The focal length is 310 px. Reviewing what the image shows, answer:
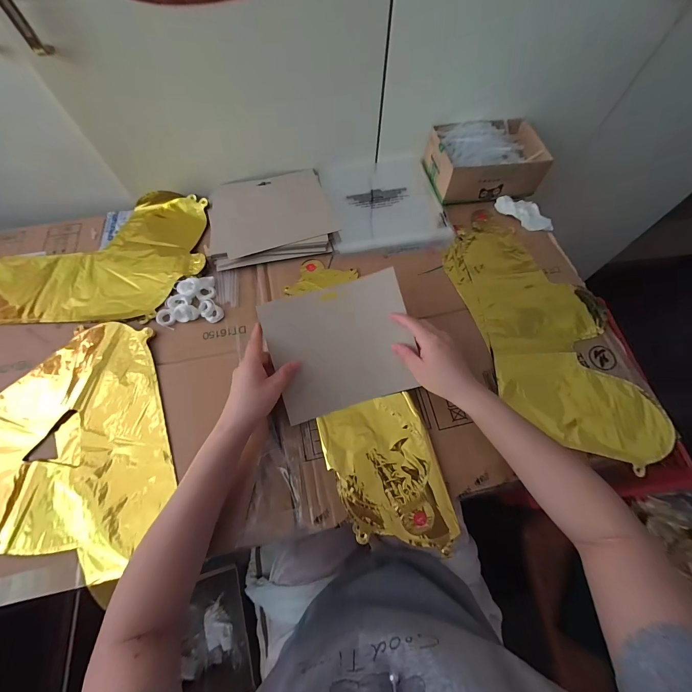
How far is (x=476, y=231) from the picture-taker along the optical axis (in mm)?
549

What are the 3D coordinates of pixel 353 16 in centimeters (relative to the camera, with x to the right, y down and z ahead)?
(1.2, -55.1, 51.5)

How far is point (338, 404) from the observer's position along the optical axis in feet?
1.408

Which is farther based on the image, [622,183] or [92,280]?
[622,183]

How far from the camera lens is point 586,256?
3.785 feet

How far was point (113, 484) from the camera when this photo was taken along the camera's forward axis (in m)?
0.379

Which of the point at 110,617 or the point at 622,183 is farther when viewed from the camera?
the point at 622,183

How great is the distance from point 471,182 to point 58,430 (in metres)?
0.736

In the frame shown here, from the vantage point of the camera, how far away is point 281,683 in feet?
0.852

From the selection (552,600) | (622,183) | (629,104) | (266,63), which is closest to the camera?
(266,63)

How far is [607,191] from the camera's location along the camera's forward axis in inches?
39.26

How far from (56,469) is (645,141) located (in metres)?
1.478

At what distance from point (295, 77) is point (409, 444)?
668 mm

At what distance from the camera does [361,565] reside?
46.2 centimetres

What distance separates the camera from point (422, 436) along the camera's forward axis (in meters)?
0.403

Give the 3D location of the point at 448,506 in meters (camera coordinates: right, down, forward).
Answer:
(0.125, 0.196, 0.378)

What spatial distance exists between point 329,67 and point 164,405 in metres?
0.646

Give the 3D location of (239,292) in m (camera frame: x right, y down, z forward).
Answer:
(-0.172, -0.086, 0.499)

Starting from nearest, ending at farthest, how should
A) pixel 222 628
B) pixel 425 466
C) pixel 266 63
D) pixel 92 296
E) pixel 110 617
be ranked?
pixel 110 617, pixel 425 466, pixel 92 296, pixel 266 63, pixel 222 628

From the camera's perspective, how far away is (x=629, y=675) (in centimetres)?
22.4

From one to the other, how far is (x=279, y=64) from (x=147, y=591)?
77.6 cm

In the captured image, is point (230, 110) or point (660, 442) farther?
point (230, 110)

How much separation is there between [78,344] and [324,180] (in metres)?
0.559
